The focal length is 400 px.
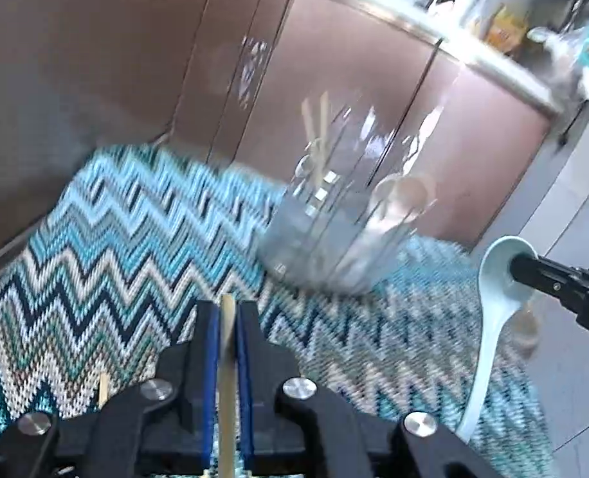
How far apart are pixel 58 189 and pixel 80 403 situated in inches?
10.68

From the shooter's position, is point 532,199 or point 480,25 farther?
point 480,25

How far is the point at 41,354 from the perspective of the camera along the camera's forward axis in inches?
9.33

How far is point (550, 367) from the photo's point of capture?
0.93 m

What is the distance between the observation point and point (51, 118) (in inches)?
12.46

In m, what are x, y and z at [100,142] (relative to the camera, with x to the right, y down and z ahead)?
(-0.238, -0.118, 0.437)

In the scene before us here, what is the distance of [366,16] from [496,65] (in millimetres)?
412

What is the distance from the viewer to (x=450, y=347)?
43.5 centimetres

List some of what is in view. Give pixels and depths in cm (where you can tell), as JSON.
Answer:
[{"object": "spoon", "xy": [494, 315]}, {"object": "zigzag mat", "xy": [118, 263], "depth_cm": 33.3}, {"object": "wooden chopstick", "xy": [226, 418], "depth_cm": 11.4}]

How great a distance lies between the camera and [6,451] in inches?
1.74

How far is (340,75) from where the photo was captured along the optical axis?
3.626ft

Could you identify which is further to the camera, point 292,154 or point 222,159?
point 292,154

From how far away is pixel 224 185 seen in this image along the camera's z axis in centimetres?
50.4

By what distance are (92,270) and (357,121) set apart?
1013 mm

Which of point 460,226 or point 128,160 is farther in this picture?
point 460,226

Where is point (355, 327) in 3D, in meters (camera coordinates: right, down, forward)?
(0.065, 0.092, 0.402)

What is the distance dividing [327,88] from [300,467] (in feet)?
3.88

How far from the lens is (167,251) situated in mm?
374
